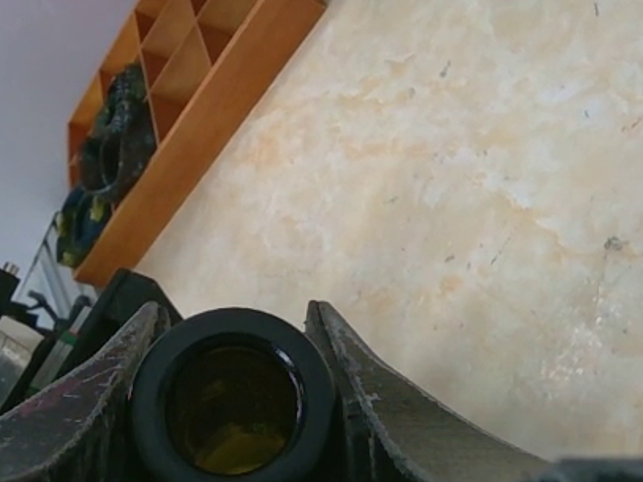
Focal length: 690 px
Determine whether the spot at pixel [555, 323] is located at a distance greater than 8 in from the camera. Format: JSON
Answer: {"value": true}
Which is farther from the spot the photo was taken from, the spot at pixel [152, 351] or the spot at pixel [432, 204]? Format: JSON
Answer: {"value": "spot at pixel [432, 204]"}
Tell me the distance from the viewpoint to the spot at pixel [302, 271]. In inches, please. Format: JSON
Answer: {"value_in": 18}
How far back is the spot at pixel [599, 399] relative to the spot at pixel [237, 327], as seen by the camera in inches? Format: JSON
Answer: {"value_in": 7}
Range to the spot at pixel [552, 56] in inches? Format: JSON
Answer: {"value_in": 14}
